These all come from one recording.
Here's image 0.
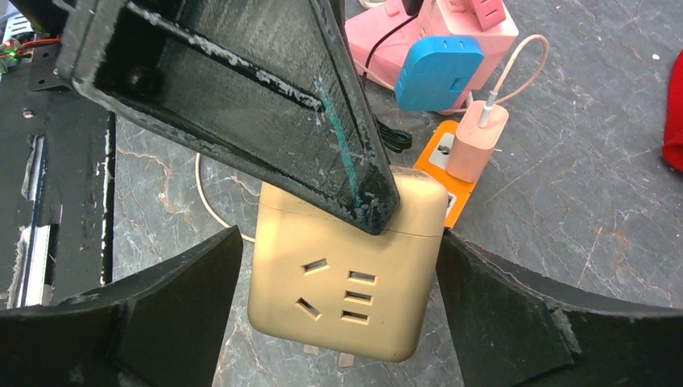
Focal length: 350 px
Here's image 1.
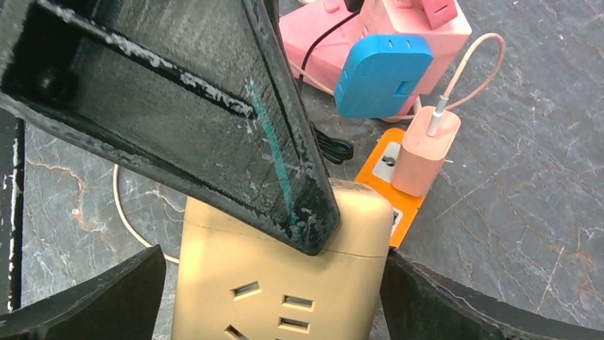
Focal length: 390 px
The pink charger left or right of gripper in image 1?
right
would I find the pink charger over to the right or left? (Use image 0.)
right
